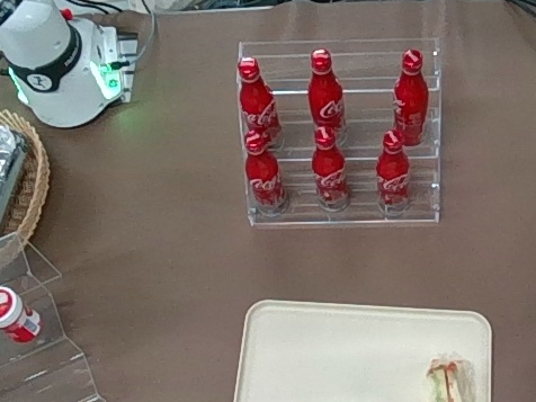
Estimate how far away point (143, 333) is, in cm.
114.3
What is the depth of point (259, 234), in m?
1.196
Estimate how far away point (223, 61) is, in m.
1.336
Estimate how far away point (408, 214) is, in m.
1.194
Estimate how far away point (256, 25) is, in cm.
135.3
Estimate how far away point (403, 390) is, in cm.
108.6
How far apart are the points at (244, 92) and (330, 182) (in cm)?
18.6
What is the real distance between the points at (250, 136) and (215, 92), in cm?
31.9
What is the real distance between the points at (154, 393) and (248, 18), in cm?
71.9
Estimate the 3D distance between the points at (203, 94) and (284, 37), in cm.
17.7
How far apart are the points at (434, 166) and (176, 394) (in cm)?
55.2
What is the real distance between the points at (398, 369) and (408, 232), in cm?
23.2
